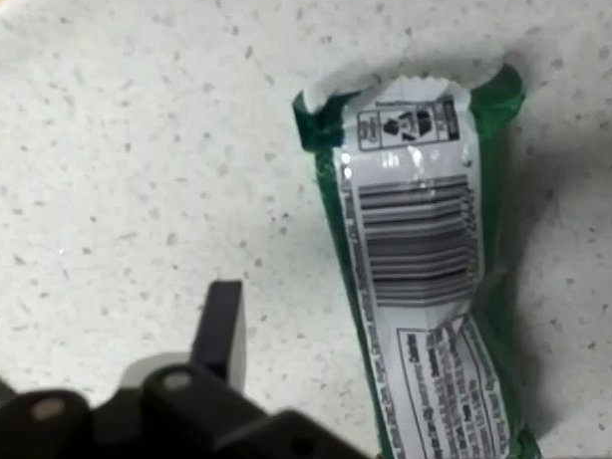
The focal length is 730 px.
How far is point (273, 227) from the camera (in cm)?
19.8
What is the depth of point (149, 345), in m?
0.217
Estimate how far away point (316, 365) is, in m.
0.219
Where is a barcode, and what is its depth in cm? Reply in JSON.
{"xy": [414, 213], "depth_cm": 16.6}
